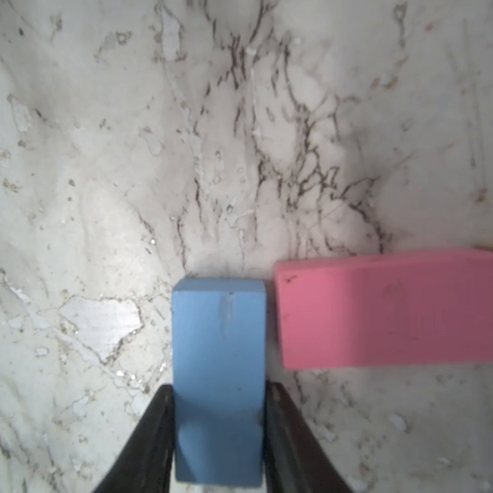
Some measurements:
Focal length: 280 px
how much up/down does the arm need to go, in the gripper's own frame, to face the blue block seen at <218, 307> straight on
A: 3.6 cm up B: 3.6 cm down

A: 3.6 cm up

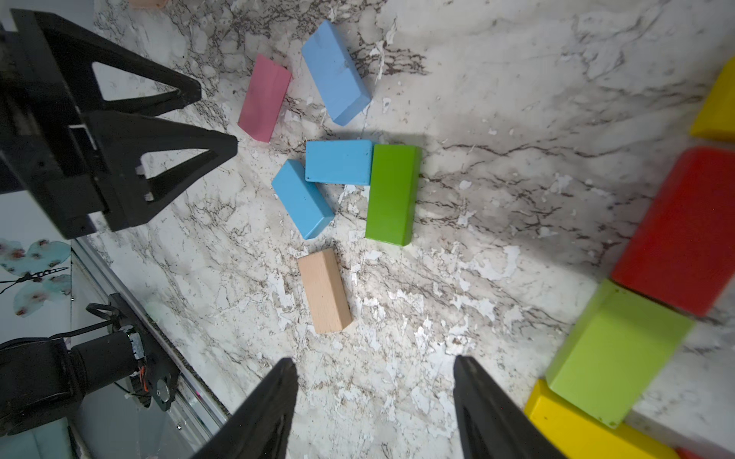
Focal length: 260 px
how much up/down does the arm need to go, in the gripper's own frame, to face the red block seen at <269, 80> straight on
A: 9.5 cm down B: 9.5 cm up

B: 9.5 cm up

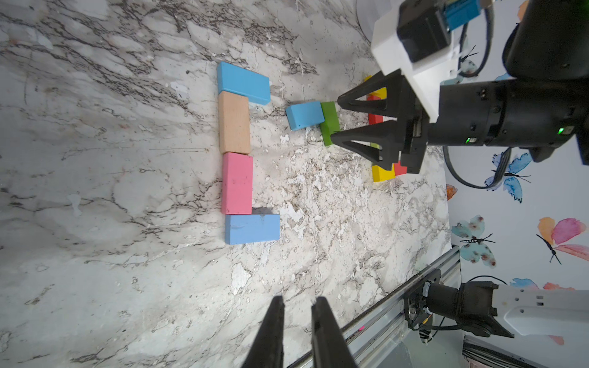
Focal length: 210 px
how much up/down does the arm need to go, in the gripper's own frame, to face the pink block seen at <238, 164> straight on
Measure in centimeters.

0.9 cm up

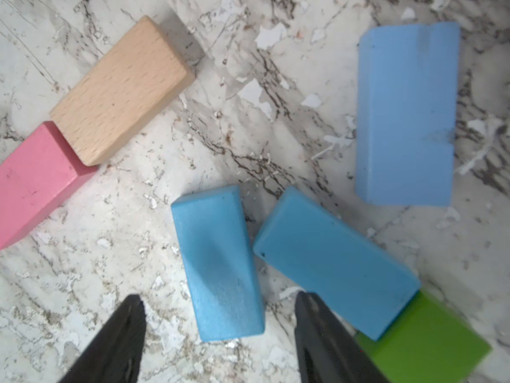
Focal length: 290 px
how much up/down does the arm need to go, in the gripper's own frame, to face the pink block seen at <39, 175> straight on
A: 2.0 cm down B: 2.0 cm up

B: 2.0 cm up

